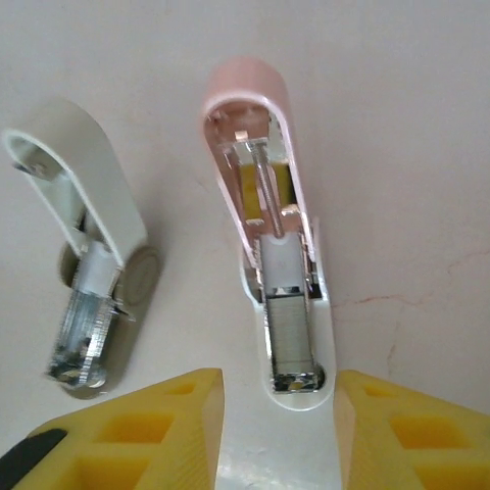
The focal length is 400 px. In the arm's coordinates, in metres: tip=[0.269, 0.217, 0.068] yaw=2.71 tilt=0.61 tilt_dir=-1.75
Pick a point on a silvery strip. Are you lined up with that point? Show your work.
Silvery strip: at (288, 327)
Where the gripper would land if lowered vertically: (298, 361)
Error right in the image ≈ -0.004 m
Error up in the image ≈ 0.011 m
Image right, in the arm's axes = (cos(yaw), sin(yaw)) = (cos(2.71), sin(2.71)) = (-0.908, 0.418)
Image up, in the arm's axes = (-sin(yaw), cos(yaw)) = (-0.418, -0.908)
Move = error right × image right + error up × image up = -0.004 × (-0.908, 0.418) + 0.011 × (-0.418, -0.908) = (-0.001, -0.012) m
New position = tip + move = (0.269, 0.217) + (-0.001, -0.012) = (0.268, 0.205) m
Length of the move = √((-0.001)² + (-0.012)²) = 0.012 m
Lined up (within 0.02 m)? 0.012 < 0.02, so yes
